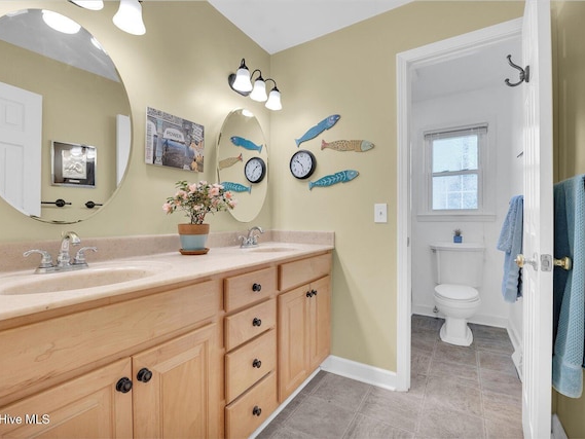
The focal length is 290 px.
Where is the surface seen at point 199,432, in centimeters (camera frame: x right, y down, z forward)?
(-34, 77, 104)

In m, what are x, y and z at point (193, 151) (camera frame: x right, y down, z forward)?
(-0.60, -0.41, 1.73)

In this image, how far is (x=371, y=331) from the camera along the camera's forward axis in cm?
196

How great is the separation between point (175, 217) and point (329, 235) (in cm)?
106

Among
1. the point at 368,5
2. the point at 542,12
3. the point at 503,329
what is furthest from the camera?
the point at 503,329

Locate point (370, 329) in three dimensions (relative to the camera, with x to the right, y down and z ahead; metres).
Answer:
(0.53, 0.74, 1.96)

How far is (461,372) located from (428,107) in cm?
263

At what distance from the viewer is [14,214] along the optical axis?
105 centimetres

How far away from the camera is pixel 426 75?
8.81 feet

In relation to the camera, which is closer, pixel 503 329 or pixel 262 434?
pixel 262 434

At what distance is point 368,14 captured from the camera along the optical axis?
1.95 metres

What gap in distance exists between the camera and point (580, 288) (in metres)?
0.95

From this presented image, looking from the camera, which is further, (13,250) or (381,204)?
(381,204)

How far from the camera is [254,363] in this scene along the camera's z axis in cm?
130

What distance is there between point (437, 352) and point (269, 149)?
6.99ft

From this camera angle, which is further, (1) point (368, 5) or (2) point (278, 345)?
(1) point (368, 5)

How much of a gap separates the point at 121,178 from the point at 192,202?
35 centimetres

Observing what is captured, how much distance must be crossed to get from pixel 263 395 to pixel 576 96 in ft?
6.05

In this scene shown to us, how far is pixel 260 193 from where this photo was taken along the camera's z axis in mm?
2231

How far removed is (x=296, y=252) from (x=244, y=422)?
832 millimetres

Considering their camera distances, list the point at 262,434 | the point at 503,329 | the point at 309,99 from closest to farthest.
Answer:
the point at 262,434, the point at 309,99, the point at 503,329

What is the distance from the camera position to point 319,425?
1.51m

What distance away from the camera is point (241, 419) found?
1228 mm
